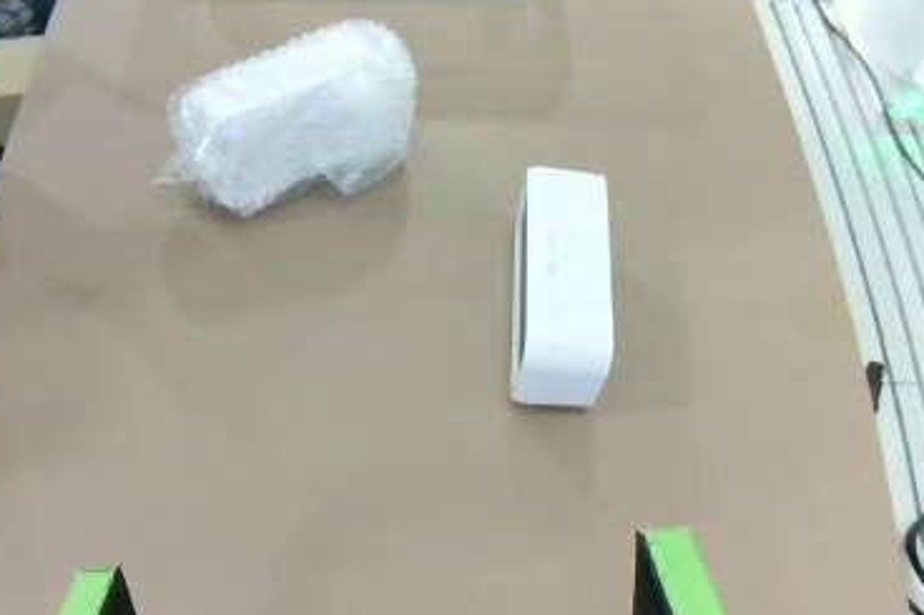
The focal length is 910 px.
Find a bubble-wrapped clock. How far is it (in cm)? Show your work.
Position in the image: (295, 114)
Endpoints: (267, 50), (312, 184)
Size in pixels = sqrt((312 - 267)^2 + (184 - 50)^2) = 141 px
Real size ≈ 9.1 cm
Depth = focal length * real size / size in pixels = 910 * 9.1 / 141 = 58.7 cm
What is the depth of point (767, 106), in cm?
65.4
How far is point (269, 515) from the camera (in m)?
0.498
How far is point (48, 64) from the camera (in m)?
0.680
